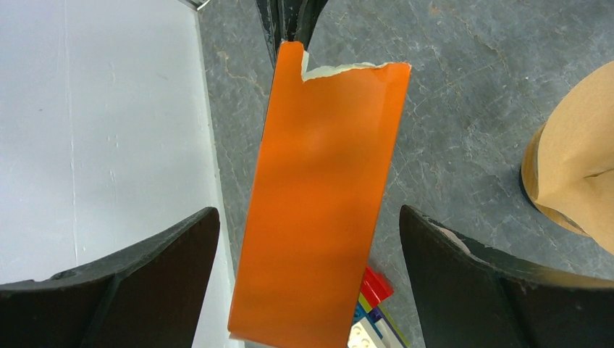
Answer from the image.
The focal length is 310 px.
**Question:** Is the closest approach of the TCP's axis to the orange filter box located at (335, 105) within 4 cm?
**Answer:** No

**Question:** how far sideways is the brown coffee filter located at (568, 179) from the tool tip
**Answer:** Around 0.174 m right.

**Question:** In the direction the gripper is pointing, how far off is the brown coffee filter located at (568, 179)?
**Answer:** Approximately 0.048 m.

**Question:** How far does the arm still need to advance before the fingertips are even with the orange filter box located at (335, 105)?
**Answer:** About 0.016 m along the axis.

